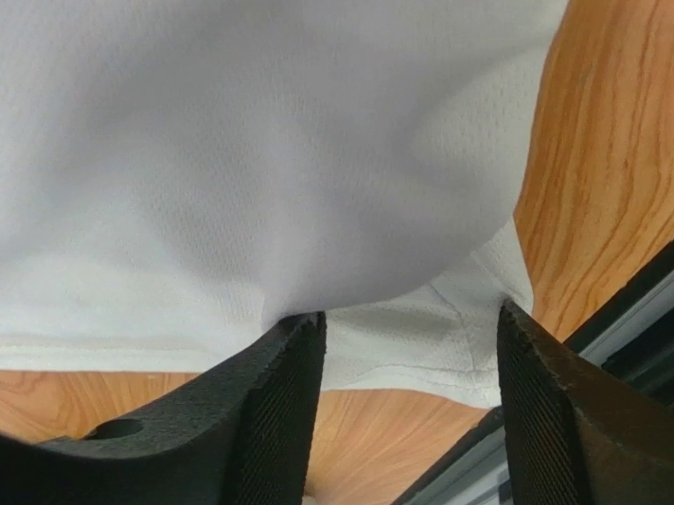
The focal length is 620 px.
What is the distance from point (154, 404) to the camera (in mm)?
88

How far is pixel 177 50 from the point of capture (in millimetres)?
98

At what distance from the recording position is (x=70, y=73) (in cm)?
10.3

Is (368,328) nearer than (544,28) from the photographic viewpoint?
No

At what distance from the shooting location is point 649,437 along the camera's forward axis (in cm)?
6.5

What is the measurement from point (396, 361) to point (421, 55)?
105mm

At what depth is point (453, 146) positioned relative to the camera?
10.7 cm

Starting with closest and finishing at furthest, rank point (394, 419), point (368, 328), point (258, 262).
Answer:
point (258, 262) < point (368, 328) < point (394, 419)

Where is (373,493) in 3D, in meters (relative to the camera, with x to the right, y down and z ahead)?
(0.022, 0.137, 0.355)

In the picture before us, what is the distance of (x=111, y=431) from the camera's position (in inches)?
2.98

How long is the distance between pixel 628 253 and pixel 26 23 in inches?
4.77

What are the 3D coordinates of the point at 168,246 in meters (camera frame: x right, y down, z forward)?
(-0.037, -0.002, 0.143)

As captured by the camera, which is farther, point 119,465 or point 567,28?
point 567,28

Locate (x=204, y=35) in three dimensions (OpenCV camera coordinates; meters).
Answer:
(-0.020, -0.033, 0.095)

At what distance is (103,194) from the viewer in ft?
0.427

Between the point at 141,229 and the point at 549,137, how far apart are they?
0.288 feet

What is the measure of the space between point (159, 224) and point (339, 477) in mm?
224

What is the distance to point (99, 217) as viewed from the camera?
0.136 meters

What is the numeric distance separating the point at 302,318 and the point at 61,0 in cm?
7.0

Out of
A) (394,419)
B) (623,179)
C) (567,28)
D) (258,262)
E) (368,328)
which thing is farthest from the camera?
(394,419)

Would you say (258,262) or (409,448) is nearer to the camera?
(258,262)

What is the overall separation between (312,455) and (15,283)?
169mm

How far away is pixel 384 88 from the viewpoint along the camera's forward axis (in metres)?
0.099
